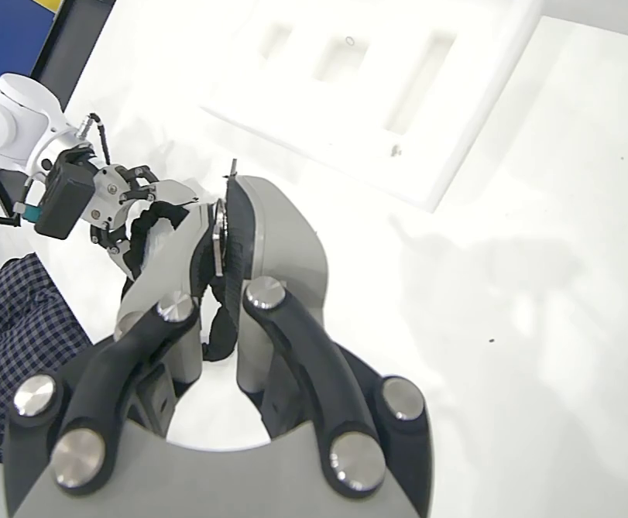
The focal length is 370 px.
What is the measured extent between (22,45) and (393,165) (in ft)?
7.303

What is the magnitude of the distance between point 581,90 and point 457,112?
0.325ft

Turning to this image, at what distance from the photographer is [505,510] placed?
329mm

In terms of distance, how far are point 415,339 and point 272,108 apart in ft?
0.888

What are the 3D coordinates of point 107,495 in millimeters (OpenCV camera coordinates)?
(-31, 37, 55)

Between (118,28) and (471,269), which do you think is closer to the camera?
(471,269)

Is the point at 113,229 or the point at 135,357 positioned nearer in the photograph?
the point at 135,357

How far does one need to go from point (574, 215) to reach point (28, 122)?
53.2 cm

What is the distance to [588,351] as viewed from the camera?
31.4 centimetres

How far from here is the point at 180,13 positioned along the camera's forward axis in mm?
508

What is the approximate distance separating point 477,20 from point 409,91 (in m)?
0.078

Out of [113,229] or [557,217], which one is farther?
[113,229]

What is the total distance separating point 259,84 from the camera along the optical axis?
401 millimetres

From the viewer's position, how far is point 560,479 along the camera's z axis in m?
0.317

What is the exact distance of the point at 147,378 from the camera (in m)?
0.072

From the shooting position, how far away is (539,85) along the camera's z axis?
0.329m

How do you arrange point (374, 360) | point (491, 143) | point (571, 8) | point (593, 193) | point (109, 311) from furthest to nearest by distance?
point (571, 8) > point (109, 311) > point (374, 360) > point (491, 143) > point (593, 193)

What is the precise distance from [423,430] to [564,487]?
1.045 ft

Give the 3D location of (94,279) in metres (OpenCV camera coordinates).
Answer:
(-0.352, 0.040, 0.547)

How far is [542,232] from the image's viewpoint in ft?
1.076

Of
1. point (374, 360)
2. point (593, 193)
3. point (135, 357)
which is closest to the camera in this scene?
point (135, 357)

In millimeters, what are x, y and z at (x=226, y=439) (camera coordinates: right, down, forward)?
(-101, 205, 432)

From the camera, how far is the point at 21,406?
0.206 ft
